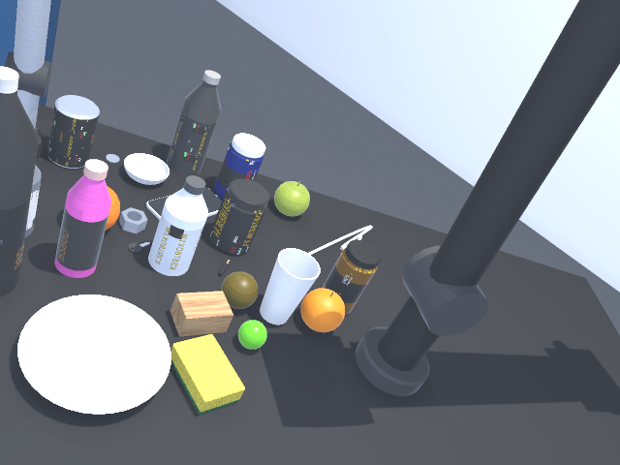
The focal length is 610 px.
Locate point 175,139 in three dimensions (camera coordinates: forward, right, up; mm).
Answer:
(1140, -256, 178)

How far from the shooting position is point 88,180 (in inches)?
30.99

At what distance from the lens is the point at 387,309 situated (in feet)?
3.602

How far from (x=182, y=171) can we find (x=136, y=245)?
0.246 metres

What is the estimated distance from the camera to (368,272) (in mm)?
973

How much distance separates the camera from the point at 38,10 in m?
0.861

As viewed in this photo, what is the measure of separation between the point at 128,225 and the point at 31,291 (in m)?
0.206

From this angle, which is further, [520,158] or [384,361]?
[384,361]

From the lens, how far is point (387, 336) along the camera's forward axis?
3.066 ft

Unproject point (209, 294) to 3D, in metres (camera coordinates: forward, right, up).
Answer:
(0.892, -0.149, -0.091)

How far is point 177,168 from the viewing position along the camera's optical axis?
1161mm

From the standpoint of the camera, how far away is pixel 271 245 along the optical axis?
43.70 inches

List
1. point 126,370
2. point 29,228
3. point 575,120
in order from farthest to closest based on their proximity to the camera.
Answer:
point 29,228 → point 126,370 → point 575,120

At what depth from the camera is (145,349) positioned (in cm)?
80.9

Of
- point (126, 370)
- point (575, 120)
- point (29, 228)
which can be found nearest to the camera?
point (575, 120)

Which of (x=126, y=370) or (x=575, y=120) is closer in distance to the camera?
(x=575, y=120)

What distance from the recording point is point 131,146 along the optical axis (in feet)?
3.866

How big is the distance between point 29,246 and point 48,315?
154 millimetres

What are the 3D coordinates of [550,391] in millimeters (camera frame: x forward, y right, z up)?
(1100, 425, -282)

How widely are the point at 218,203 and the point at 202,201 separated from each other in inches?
9.19

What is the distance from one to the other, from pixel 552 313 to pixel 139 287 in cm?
87.3

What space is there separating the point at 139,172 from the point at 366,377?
55.4cm
